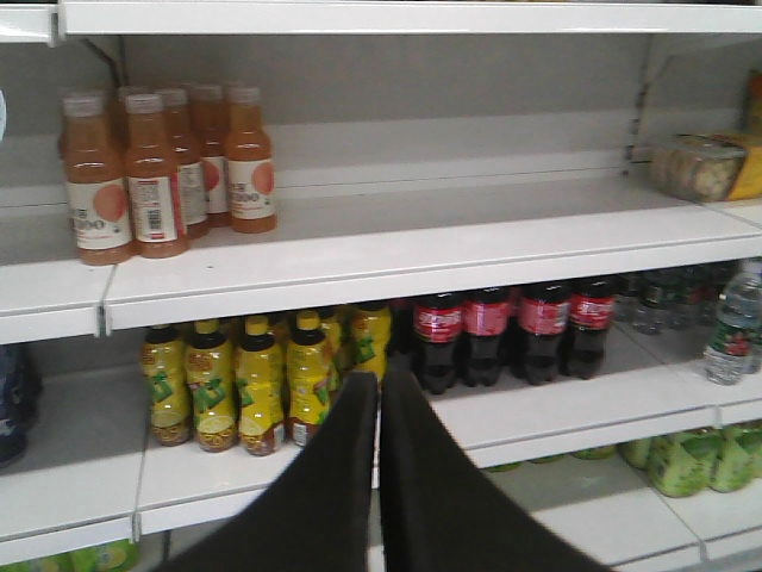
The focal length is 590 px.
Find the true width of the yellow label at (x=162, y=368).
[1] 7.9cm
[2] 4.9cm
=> 2
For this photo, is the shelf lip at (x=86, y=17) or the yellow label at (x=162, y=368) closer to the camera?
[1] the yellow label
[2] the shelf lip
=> 2
